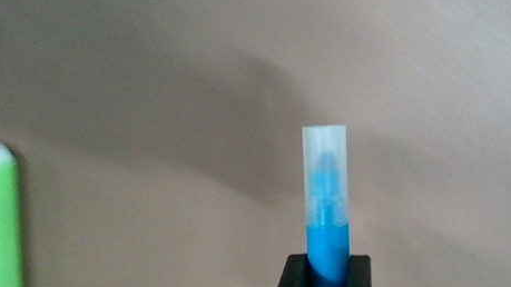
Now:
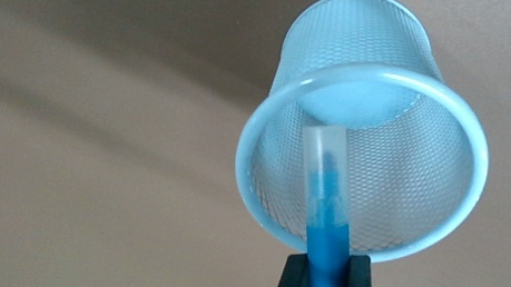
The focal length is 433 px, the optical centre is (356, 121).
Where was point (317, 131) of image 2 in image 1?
moved
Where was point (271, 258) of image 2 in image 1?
out of view
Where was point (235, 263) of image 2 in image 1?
out of view
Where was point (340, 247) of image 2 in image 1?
moved
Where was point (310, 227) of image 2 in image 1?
moved
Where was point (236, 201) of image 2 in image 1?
out of view
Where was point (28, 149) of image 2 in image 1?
out of view
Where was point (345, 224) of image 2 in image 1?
moved
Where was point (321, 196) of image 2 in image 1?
moved
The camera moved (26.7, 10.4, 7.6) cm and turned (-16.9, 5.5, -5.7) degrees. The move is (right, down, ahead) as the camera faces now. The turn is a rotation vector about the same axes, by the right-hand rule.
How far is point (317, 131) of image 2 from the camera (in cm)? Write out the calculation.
Match in image 1: it moved, so can't triangulate
Depth by eye ~ 14.2 cm
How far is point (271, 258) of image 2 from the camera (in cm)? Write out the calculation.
Match in image 1: out of view, so can't triangulate
Depth by eye ~ 31.4 cm
